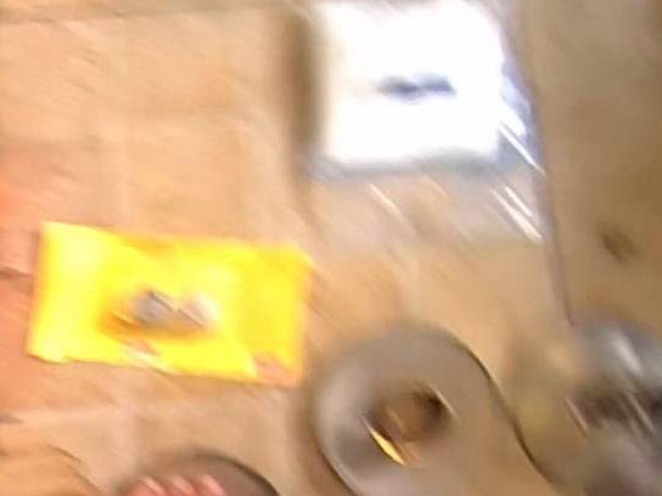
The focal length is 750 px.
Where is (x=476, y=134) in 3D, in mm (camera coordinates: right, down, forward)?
(99, -78, 529)

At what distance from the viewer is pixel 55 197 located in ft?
1.713

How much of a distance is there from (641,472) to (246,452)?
25.7 cm

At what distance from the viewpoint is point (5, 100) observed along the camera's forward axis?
0.529m

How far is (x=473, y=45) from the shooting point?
1.752 ft

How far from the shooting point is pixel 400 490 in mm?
482

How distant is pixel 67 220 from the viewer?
0.519 metres

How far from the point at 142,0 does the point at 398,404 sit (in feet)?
1.166

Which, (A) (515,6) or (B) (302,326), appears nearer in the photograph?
(B) (302,326)

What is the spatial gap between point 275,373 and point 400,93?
0.212 metres

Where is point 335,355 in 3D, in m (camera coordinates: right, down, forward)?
(0.002, 0.073, 0.509)

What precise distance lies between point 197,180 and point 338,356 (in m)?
0.161

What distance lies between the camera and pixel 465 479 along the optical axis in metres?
0.497

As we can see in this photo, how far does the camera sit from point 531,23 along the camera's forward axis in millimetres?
583

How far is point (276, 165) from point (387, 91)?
0.303 feet

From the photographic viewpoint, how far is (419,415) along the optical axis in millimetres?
484

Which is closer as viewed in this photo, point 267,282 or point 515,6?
point 267,282

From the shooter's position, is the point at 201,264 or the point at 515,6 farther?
the point at 515,6

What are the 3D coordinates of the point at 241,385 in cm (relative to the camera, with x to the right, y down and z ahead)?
(-6.1, 9.4, 50.5)

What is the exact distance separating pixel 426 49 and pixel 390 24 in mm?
32

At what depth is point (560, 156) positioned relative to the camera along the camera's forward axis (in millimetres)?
562
